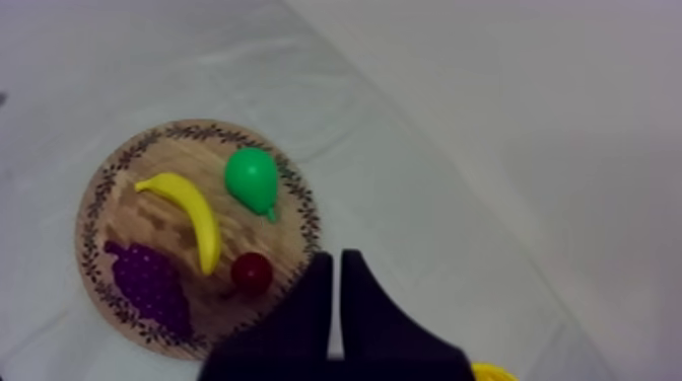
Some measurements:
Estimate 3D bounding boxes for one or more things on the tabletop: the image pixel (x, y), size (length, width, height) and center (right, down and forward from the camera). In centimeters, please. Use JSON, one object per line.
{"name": "yellow plastic object", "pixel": [181, 191], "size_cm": [14.3, 5.3, 3.6], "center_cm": [-18.1, 2.9, 43.3]}

